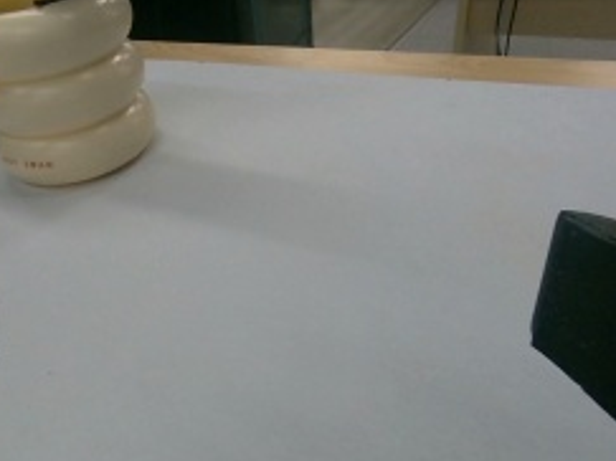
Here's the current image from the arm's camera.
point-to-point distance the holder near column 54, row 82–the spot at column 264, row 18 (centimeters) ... 161.8
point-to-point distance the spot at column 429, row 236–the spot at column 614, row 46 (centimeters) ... 130.1
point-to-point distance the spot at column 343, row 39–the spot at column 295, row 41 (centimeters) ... 58.4
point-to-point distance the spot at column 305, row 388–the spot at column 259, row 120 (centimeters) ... 22.0
